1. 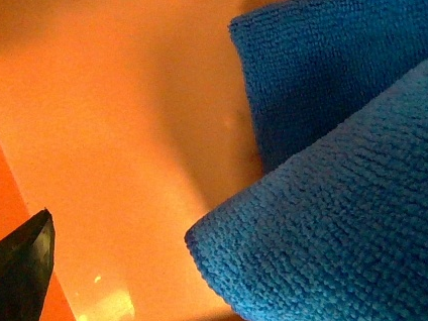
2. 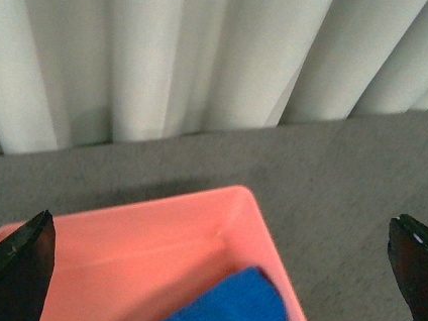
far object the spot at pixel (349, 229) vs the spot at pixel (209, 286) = the spot at pixel (349, 229)
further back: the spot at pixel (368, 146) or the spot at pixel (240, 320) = the spot at pixel (368, 146)
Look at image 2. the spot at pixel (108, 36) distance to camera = 43.0 centimetres
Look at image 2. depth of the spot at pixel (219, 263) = 47.2 centimetres
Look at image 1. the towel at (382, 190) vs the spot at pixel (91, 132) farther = the spot at pixel (91, 132)
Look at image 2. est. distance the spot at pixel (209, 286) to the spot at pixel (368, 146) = 34.9 centimetres
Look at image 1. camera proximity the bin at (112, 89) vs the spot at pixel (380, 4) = the spot at pixel (380, 4)
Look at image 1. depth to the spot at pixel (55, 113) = 18.3 centimetres
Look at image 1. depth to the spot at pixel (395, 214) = 8.9 centimetres
